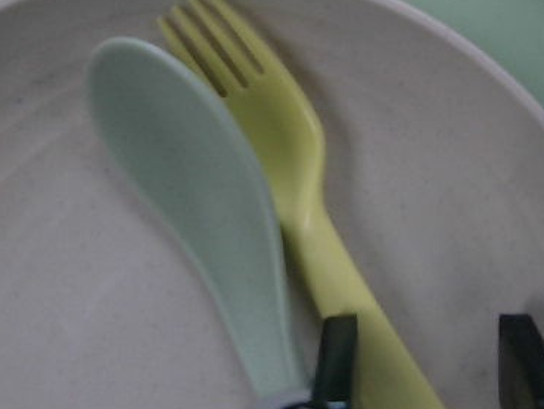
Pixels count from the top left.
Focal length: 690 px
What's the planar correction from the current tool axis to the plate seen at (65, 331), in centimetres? 9.1 cm left / 0.1 cm up
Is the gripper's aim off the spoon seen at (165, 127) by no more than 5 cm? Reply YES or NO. NO
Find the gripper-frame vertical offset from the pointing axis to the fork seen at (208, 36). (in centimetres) 7.5 cm up
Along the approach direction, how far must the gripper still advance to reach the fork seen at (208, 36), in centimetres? approx. 2.0 cm
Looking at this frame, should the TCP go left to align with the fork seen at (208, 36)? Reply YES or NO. YES
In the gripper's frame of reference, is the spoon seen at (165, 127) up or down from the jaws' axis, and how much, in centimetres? 5.2 cm up
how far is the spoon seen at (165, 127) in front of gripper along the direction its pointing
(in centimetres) approx. 1.6 cm
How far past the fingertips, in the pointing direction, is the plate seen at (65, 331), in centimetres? approx. 1.2 cm
